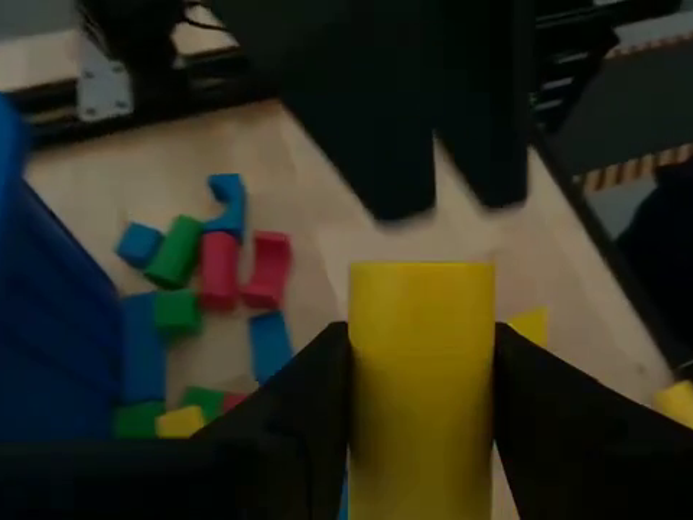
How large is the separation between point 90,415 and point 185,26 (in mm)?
461

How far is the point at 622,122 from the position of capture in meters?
1.74

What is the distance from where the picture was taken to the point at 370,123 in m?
0.09

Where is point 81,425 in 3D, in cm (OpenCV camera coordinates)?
(-16.1, 10.1, 29.4)

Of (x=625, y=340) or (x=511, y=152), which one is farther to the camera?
(x=625, y=340)

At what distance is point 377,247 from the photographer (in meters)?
0.44

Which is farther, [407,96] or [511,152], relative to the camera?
[511,152]

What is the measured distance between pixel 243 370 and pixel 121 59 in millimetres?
320

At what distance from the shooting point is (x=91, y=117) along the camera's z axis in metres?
0.49

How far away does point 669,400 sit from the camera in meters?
0.34

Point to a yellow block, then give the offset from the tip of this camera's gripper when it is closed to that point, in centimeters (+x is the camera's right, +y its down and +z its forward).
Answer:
(420, 360), offset (-0.4, -0.2, -2.6)

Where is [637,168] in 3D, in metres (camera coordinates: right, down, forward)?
(1.038, -0.328, 1.595)

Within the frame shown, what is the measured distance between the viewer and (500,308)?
404mm

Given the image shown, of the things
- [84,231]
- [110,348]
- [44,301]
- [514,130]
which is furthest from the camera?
[84,231]

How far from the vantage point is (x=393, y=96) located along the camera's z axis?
8.4 centimetres

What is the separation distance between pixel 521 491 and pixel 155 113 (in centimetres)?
52.6

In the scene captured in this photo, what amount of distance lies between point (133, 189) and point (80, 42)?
0.672ft

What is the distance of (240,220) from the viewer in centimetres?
42.8
